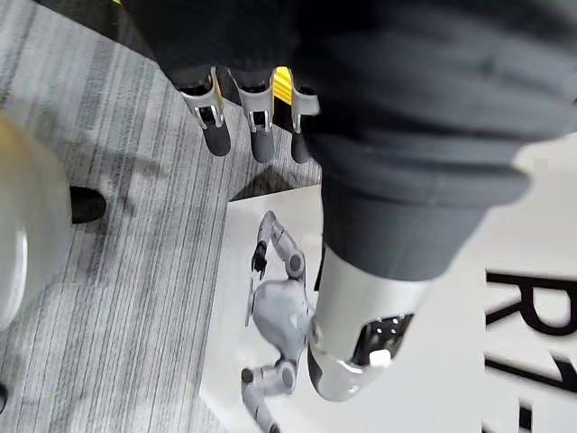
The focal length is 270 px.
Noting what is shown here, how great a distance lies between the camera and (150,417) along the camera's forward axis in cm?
55.1

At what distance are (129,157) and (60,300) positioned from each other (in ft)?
0.946

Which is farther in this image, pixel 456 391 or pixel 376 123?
pixel 456 391

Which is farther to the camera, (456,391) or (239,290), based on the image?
(239,290)

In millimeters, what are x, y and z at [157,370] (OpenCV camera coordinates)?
(-286, 303, 563)

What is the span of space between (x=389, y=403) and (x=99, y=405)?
20.93 inches

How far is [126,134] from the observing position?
549 mm

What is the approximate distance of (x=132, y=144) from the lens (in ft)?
1.815

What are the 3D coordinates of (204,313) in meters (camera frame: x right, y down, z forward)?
(-0.211, 0.206, 0.625)

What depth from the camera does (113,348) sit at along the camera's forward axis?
0.519 metres

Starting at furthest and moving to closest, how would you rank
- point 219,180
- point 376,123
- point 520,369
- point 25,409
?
point 219,180 > point 25,409 > point 520,369 > point 376,123

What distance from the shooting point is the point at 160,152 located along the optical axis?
0.586 metres

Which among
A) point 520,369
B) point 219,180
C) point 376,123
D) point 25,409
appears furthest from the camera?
point 219,180

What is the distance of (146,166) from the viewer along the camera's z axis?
569 millimetres

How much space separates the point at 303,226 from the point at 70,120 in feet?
1.529

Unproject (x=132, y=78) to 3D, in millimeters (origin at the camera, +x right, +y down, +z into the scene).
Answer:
(-335, -296, 562)

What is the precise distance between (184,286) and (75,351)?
20.8 cm

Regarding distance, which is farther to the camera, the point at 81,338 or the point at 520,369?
the point at 81,338

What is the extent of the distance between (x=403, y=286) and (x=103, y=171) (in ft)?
2.004

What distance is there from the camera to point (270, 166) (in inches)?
30.11

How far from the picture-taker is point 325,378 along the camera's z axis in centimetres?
11.6

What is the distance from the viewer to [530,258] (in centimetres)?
22.9

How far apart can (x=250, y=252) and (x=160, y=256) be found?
0.622 ft
